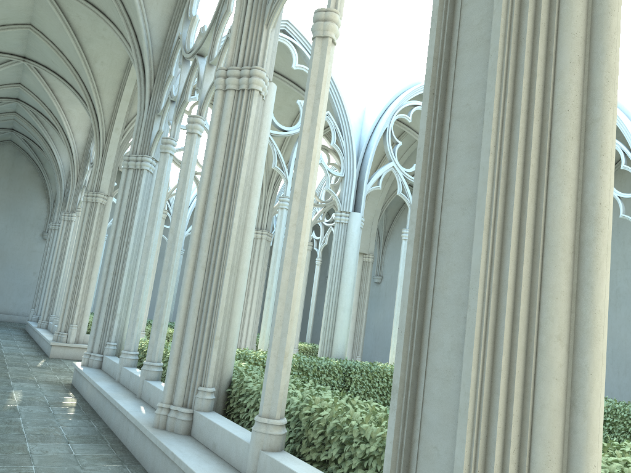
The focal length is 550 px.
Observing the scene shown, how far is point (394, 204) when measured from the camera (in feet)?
76.4

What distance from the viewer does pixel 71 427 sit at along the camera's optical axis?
630cm

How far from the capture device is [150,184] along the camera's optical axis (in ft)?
32.1

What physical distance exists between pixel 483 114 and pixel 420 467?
155 centimetres

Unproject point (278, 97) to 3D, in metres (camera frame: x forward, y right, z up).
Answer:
(14.87, -1.00, 3.78)

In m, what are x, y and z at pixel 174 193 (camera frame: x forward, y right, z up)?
(14.90, -3.84, 1.17)

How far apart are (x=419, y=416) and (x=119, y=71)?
42.9 feet

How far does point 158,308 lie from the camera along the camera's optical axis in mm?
6931

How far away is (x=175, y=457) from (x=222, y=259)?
1870 mm

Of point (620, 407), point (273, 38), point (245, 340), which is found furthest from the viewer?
point (245, 340)

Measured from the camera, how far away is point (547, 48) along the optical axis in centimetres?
230

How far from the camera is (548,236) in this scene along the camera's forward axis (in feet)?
6.99

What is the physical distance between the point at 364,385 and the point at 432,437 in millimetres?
8672

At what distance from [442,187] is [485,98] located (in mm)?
431

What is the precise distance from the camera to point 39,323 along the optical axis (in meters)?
17.0

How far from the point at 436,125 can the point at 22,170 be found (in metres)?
25.7

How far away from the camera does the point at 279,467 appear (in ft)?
11.9

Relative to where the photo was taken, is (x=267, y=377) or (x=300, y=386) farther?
(x=300, y=386)

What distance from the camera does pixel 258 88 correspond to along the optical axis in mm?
5659

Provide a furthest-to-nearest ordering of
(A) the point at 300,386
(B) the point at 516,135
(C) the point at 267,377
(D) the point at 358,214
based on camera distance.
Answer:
1. (D) the point at 358,214
2. (A) the point at 300,386
3. (C) the point at 267,377
4. (B) the point at 516,135

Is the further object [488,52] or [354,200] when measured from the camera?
[354,200]

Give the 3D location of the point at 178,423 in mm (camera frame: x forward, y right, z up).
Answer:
(5099, -1279, -1745)

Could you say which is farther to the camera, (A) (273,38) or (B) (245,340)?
(B) (245,340)
